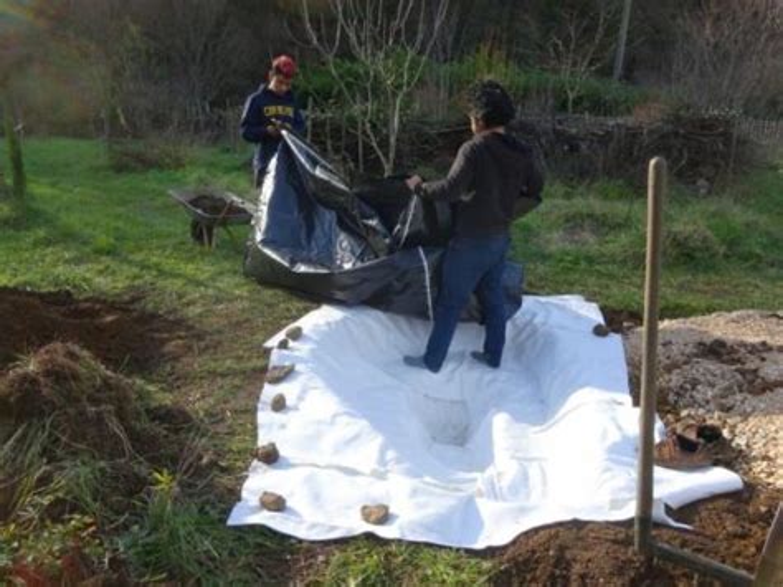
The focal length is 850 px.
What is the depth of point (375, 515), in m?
3.33
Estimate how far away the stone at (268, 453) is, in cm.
374.7
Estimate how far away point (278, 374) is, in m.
4.49
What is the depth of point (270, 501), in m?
3.40
